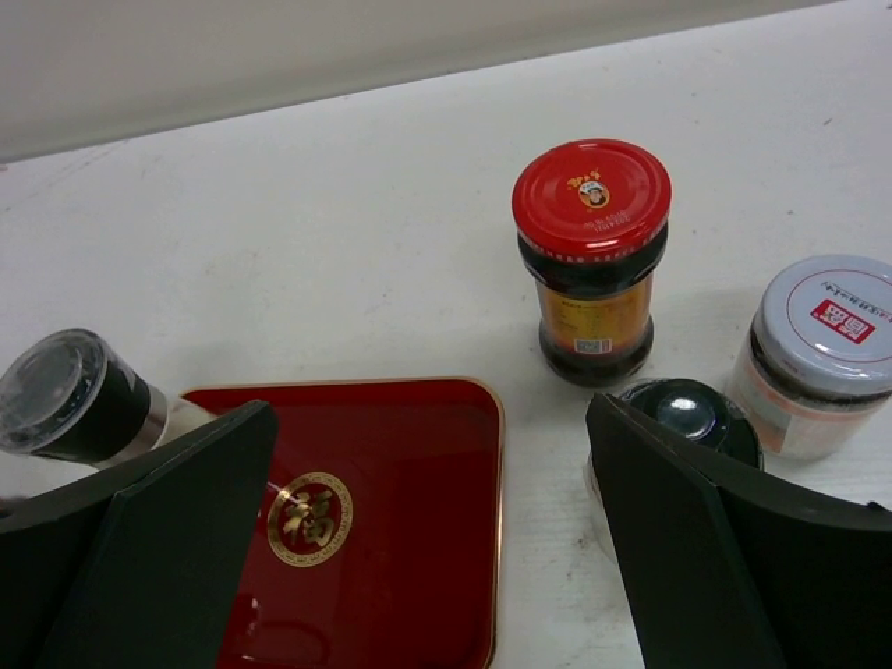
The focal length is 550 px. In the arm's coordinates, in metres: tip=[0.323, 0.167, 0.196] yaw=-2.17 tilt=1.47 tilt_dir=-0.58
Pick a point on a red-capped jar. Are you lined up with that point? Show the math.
Red-capped jar: at (590, 202)
Where the gripper would land if lowered vertically: (527, 553)
Error right in the picture ≈ 0.057 m
Error up in the picture ≈ 0.107 m
Picture right, in the arm's axes = (cos(yaw), sin(yaw)) = (cos(-2.17), sin(-2.17)) = (-0.564, -0.826)
Picture up, in the arm's axes = (-sin(yaw), cos(yaw)) = (0.826, -0.564)
Move = error right × picture right + error up × picture up = 0.057 × (-0.564, -0.826) + 0.107 × (0.826, -0.564) = (0.056, -0.107) m
Goal = tip + move = (0.323, 0.167) + (0.056, -0.107) = (0.379, 0.060) m
Length of the move = √(0.056² + (-0.107)²) = 0.121 m
Lined up (within 0.02 m)? 0.121 ≥ 0.02, so no
